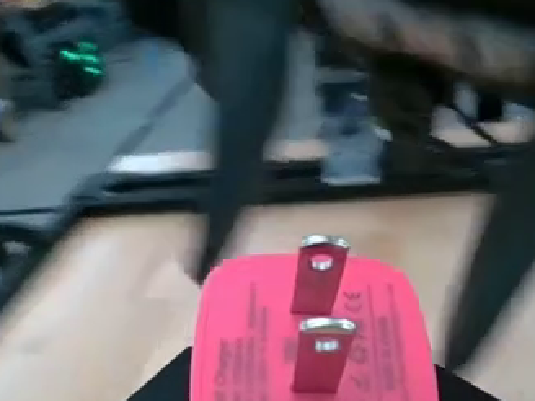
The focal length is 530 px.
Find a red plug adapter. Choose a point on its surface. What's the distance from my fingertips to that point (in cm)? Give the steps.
Where the fingertips would meet: pixel (289, 363), depth ≈ 11.0 cm
Red plug adapter: pixel (313, 396), depth ≈ 7.2 cm
Forward = object depth - fingertip depth = 7.2 - 11.0 = -3.8 cm
Right of the fingertips ≈ 0.0 cm
Down from the fingertips ≈ -0.2 cm
Total distance = sqrt(forward^2 + right^2 + down^2) = sqrt((-3.8)^2 + 0.0^2 + (-0.2)^2) = 3.8 cm
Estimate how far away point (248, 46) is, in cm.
11.5
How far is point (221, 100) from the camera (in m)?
0.113
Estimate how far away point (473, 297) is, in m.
0.099
